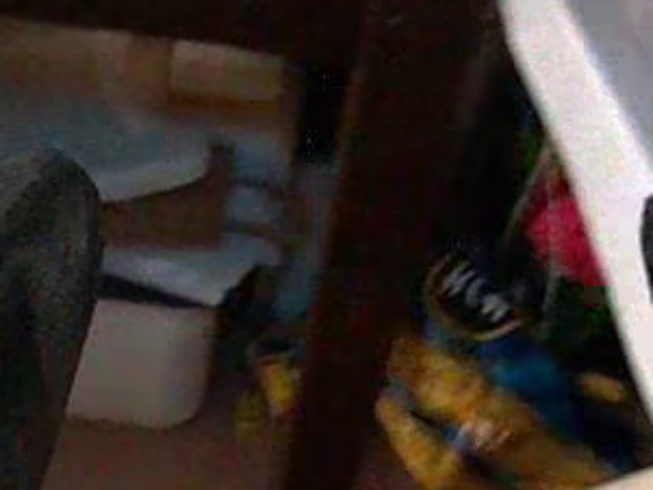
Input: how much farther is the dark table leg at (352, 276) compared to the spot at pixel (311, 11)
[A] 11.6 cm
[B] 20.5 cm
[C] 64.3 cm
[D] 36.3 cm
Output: [A]
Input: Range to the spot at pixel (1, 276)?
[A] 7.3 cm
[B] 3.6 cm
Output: [A]
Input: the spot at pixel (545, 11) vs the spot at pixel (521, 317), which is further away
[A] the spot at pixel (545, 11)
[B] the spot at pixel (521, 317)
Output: [B]
